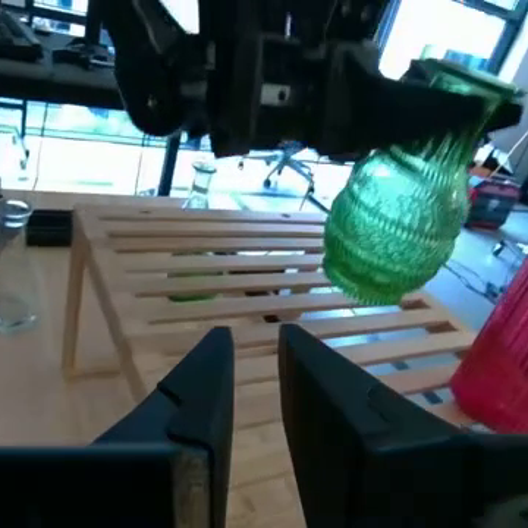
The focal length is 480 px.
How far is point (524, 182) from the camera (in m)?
4.272
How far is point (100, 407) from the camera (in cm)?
42.2
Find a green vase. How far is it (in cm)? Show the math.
Pixel: (396, 219)
Edge pixels: (361, 161), (467, 207)
Span in pixels = sqrt((467 - 361)^2 + (207 - 161)^2) = 116 px
True span: about 6.4 cm
Depth = focal length * true span / span in pixels = 480 * 6.4 / 116 = 26.5 cm
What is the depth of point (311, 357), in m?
0.085
